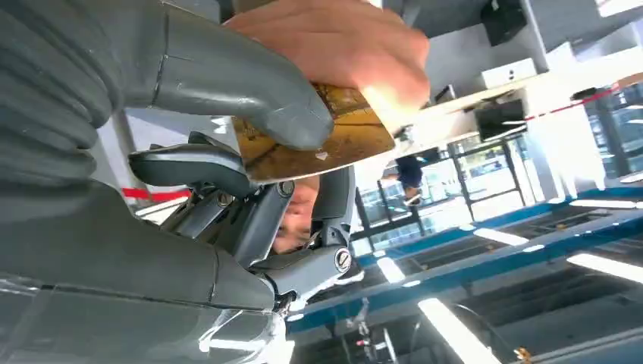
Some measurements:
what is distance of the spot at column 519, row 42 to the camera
274.0 cm
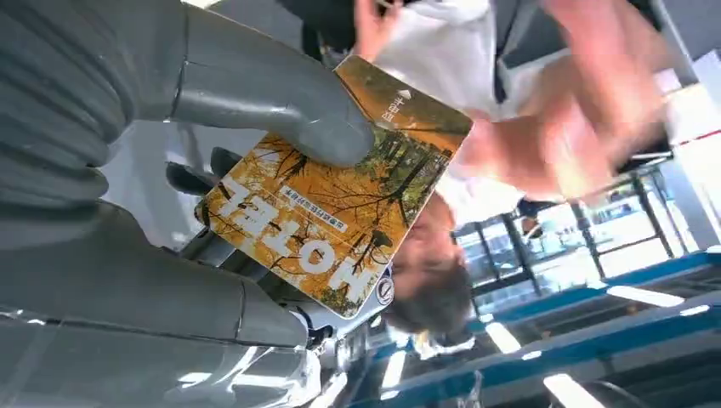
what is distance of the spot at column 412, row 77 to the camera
81.7 cm
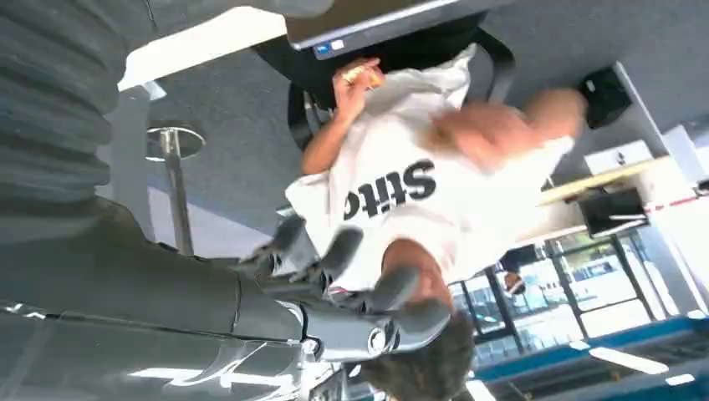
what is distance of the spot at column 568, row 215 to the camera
303.6 cm
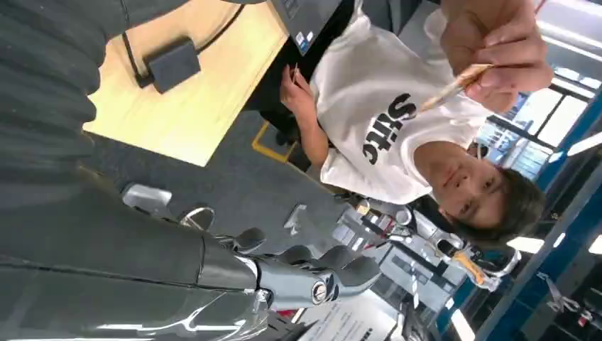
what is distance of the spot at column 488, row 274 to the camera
180.2 cm
